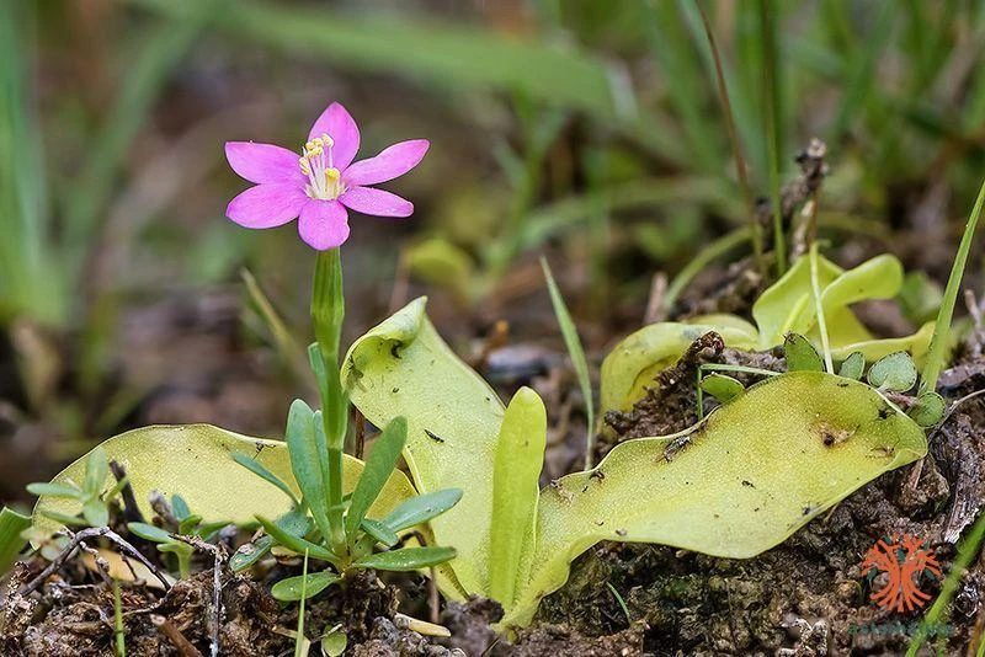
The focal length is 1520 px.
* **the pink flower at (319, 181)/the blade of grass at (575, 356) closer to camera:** The pink flower
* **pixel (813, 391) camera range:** 5 in
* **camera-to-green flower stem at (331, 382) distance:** 4 in
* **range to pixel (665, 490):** 5 in
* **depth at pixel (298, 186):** 4 in
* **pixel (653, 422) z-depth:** 5 in
